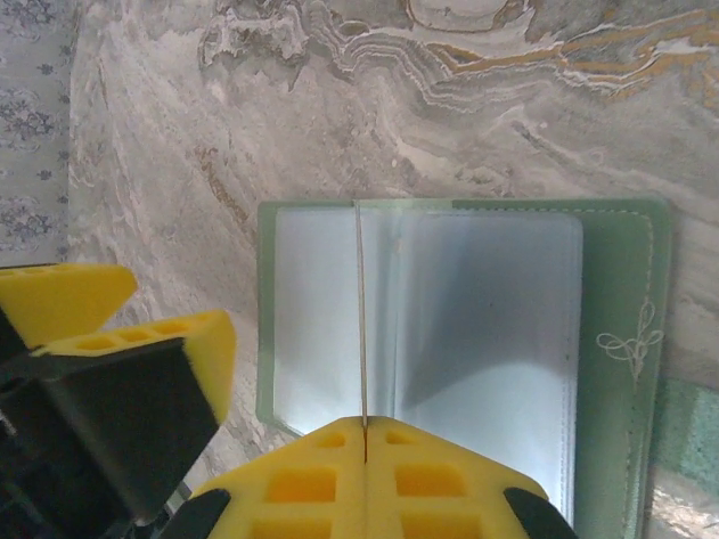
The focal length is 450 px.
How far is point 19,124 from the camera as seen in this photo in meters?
0.486

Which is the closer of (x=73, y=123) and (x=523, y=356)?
(x=523, y=356)

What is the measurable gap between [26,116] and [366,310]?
1.717 ft

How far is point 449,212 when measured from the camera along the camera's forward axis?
14.1 centimetres

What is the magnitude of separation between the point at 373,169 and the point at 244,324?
116mm

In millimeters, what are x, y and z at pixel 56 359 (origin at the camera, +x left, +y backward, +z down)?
(83, -120, 25)

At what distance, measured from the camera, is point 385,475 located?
6.8cm

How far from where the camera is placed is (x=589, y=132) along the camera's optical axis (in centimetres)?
11.2

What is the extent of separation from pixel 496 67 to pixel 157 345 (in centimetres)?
13.0

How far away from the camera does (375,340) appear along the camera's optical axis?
6.42 inches

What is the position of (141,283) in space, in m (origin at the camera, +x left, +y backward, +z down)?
(0.166, -0.340, 0.010)

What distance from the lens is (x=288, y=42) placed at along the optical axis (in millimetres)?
198

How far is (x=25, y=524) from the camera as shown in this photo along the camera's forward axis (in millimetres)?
124

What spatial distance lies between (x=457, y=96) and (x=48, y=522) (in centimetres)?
17.0

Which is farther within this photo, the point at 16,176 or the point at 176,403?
the point at 16,176

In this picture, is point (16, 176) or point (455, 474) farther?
point (16, 176)

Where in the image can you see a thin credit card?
(361, 305)

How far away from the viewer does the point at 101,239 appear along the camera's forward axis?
1.337ft

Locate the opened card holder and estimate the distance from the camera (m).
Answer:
(617, 340), 0.109 m
